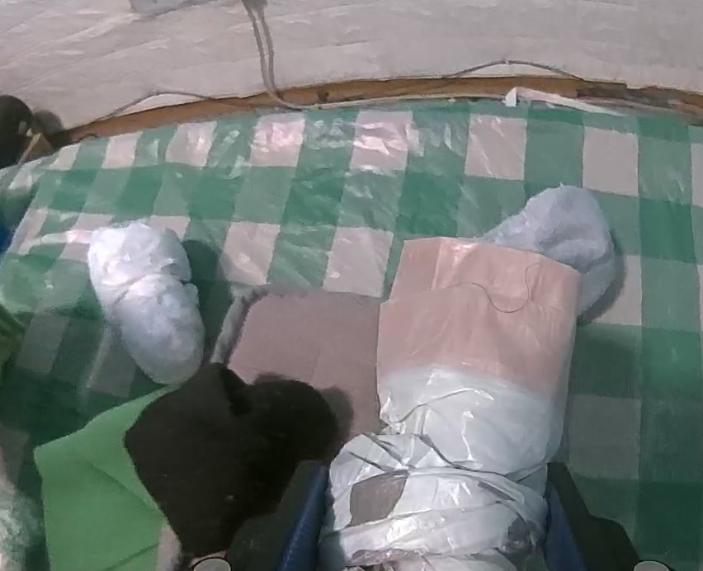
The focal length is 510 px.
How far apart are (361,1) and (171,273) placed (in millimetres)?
671

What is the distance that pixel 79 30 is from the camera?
81.0 centimetres

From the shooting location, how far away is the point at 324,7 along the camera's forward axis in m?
0.74

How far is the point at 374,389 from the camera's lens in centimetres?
18.6

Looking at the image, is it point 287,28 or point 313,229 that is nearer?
point 313,229

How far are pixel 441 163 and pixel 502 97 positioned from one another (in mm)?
642

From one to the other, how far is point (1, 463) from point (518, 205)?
1.032 feet

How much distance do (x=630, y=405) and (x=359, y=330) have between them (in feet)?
0.40

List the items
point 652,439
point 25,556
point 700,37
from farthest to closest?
point 700,37, point 25,556, point 652,439

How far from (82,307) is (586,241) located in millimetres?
265

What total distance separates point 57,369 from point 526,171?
10.85 inches

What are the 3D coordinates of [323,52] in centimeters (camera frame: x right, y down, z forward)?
(-6.1, -40.6, 82.4)

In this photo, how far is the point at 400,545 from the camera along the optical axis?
86mm

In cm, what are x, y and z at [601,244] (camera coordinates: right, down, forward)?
(9.6, -1.8, 18.2)

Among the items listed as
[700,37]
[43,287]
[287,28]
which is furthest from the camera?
[287,28]

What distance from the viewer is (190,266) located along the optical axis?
0.885 feet

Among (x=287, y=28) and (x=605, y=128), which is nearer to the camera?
(x=605, y=128)

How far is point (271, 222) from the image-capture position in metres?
0.27

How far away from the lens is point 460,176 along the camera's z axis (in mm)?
252

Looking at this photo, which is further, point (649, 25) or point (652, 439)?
point (649, 25)

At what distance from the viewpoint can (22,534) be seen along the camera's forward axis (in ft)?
0.68

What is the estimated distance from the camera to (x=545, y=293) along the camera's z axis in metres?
0.11

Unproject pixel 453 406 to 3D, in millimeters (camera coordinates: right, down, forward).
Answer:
(21, 26, 104)
